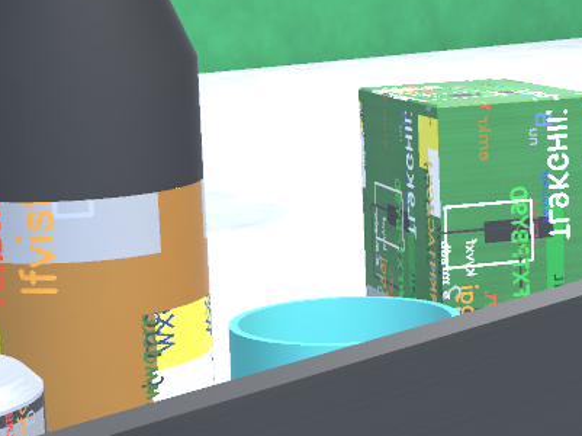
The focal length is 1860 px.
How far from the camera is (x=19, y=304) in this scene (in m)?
0.522

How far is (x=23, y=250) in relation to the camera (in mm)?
518

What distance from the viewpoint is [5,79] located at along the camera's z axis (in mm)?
512

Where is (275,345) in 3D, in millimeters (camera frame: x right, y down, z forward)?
(-5, 41, 600)

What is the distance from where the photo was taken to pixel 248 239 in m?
1.358

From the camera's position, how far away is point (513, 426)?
48.6cm

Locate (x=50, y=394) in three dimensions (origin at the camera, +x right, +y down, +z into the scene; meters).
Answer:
(-0.068, 0.050, 0.524)

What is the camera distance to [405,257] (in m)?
0.697

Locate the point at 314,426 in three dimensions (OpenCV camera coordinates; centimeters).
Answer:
(0.5, 4.8, 43.0)

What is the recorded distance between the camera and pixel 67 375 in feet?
1.713

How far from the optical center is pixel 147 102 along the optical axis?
0.520 m

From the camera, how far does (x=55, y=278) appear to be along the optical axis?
0.518 meters
